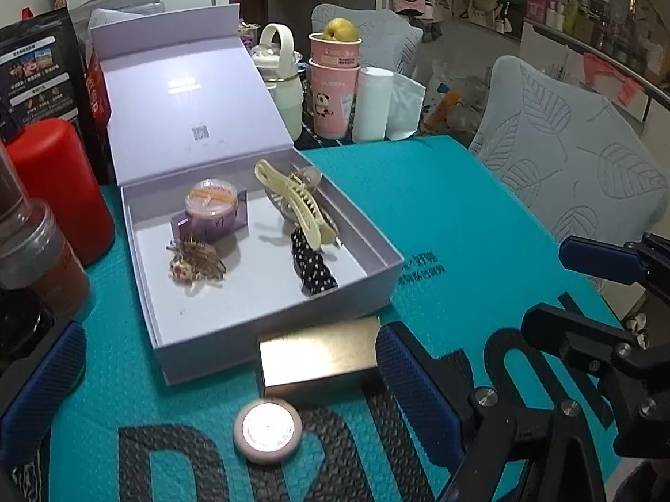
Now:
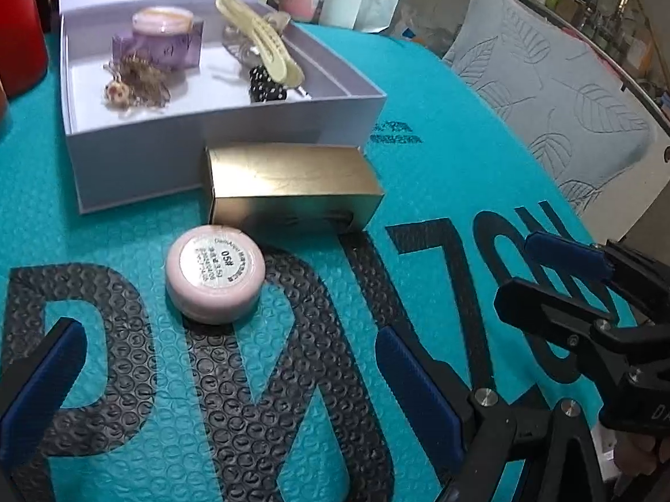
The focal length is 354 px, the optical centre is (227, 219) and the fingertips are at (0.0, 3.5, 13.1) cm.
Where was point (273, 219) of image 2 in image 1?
[311, 388]
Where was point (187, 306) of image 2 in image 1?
[249, 456]
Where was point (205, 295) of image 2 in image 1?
[260, 451]
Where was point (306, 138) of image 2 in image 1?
[338, 315]
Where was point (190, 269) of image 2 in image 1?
[250, 435]
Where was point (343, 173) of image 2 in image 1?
[366, 349]
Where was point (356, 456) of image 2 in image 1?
out of view
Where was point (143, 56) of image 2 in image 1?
[199, 237]
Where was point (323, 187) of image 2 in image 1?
[350, 365]
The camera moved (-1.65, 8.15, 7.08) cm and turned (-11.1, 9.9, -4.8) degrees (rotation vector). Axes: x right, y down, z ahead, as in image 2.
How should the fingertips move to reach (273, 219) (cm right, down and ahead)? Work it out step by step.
Same point in image 1: (311, 388)
Lens distortion: too large to triangulate
Depth ~ 19.0 cm
Right of the camera = (x - centre x) * depth / focal length = (273 - 227) * 19.0 / 354 = 2.5 cm
Down from the camera = (y - centre y) * depth / focal length = (219 - 219) * 19.0 / 354 = 0.0 cm
From the fingertips = (right, down, depth) - fingertips = (2.5, 0.0, 19.0) - (0.0, 3.5, 13.1) = (2.5, -3.5, 5.9) cm
Would closing now pinch that exact spot? no
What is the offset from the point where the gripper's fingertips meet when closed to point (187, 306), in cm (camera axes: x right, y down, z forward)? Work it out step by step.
Same point in image 1: (249, 456)
Lens distortion: too large to triangulate
Depth ~ 16.1 cm
Right of the camera ~ -1.9 cm
Down from the camera ~ 4.1 cm
From the fingertips = (right, down, depth) - fingertips = (-1.9, 4.1, 16.1) - (0.0, 3.5, 13.1) = (-1.9, 0.6, 3.0) cm
Would closing now pinch that exact spot? no
